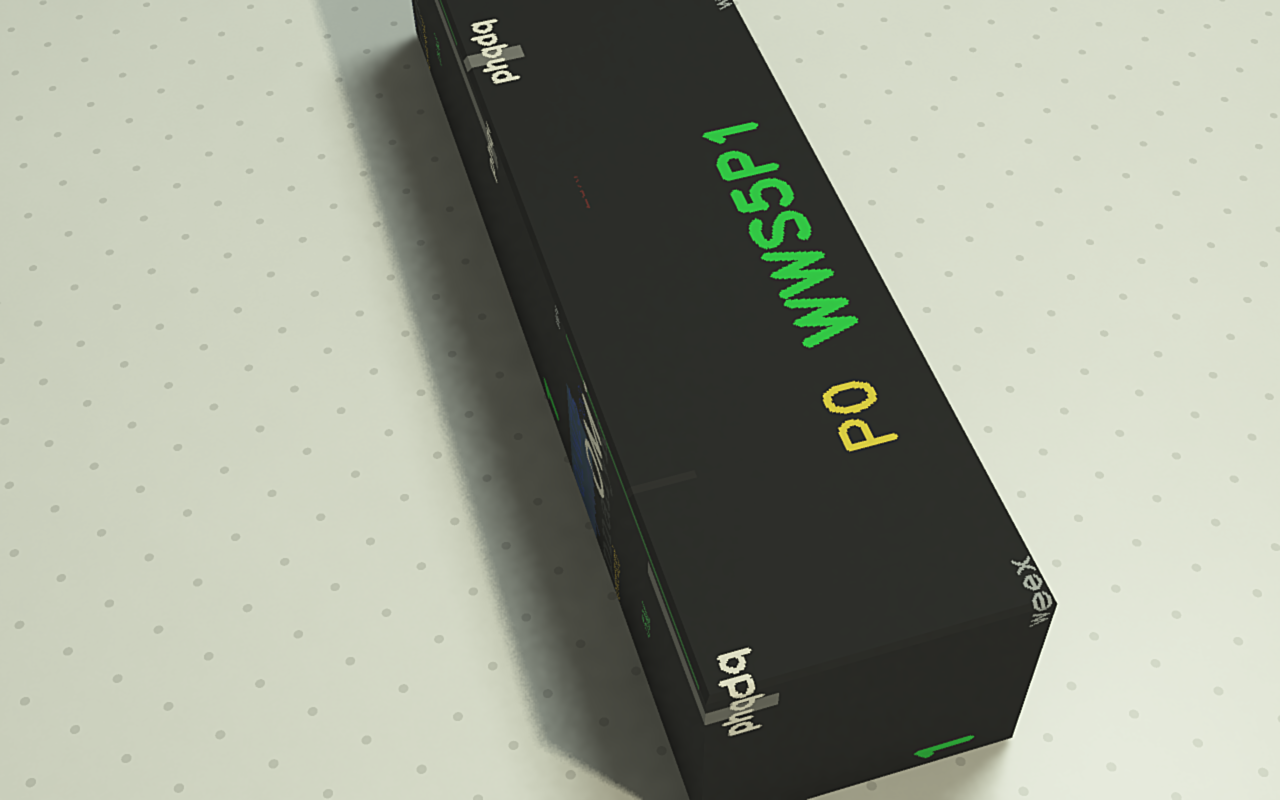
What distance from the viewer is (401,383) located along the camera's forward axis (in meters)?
0.308

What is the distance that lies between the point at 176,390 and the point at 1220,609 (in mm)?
181

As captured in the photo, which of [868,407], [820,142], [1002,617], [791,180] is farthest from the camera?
[820,142]

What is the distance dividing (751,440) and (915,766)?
56mm

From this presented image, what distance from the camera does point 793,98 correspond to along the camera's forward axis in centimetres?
35.3

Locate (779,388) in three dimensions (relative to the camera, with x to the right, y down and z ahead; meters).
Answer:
(0.020, -0.002, 0.255)

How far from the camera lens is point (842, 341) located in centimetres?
26.0

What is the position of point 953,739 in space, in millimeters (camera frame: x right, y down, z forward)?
(46, 50, 257)

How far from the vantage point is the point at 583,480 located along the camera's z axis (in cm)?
28.5

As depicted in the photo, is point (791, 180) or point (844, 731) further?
point (791, 180)

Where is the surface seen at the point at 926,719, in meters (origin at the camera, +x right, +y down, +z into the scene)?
(0.041, 0.046, 0.249)

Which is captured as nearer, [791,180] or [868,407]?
[868,407]

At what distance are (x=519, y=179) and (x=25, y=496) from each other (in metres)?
0.100

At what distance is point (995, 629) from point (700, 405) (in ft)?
0.174

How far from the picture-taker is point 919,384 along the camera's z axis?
25.5cm

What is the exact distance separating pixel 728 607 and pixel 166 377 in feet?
0.419

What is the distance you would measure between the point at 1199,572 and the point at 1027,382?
46 mm

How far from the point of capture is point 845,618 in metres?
0.231

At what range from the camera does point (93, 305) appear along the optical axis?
32.0 centimetres

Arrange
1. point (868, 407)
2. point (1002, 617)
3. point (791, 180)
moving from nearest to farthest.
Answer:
point (1002, 617), point (868, 407), point (791, 180)

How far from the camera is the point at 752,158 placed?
0.934 ft

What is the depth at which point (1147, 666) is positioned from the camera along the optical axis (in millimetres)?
272
